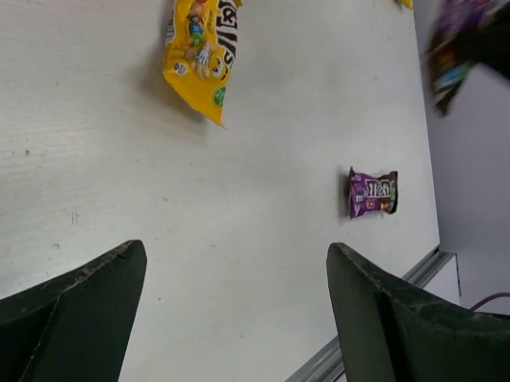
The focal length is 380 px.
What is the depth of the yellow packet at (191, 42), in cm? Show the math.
Real size ≈ 5.2 cm
Endpoints: (165, 38), (235, 51)
Size in pixels = √((235 − 165)² + (51 − 38)²) = 71 px
Distance from the camera = focal length × real size ÷ size in pixels = 380 × 5.2 ÷ 71 = 27.8 cm
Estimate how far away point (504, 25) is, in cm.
22.6
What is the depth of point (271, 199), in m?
0.363
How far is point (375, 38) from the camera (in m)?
0.541
